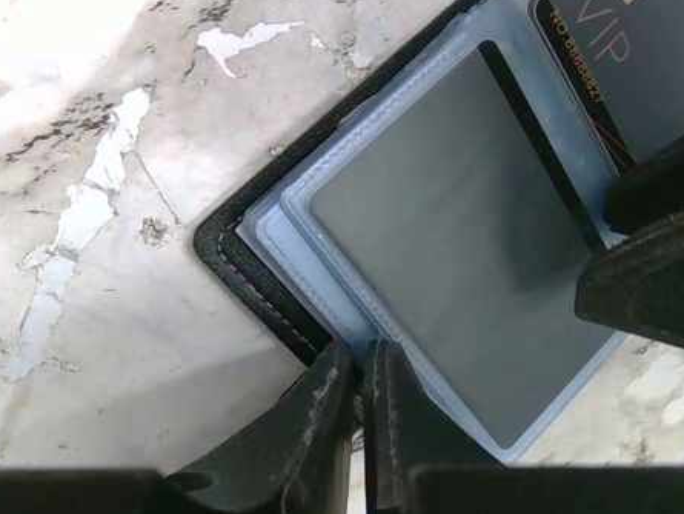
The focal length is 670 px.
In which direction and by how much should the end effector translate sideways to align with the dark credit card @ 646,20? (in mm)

Looks like 67 mm right.

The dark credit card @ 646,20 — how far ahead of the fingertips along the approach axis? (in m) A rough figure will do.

Roughly 0.06 m.

